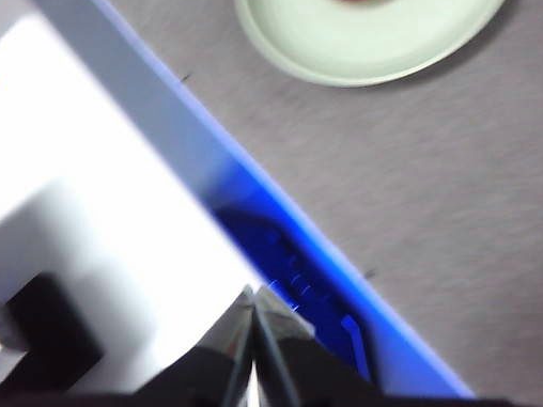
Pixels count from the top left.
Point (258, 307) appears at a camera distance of 12cm.
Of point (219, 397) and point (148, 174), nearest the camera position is point (219, 397).
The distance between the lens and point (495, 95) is 34cm.
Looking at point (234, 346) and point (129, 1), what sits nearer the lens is point (234, 346).
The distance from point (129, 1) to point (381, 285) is 32cm.
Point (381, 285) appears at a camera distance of 33cm.
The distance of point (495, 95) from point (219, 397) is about 33cm.
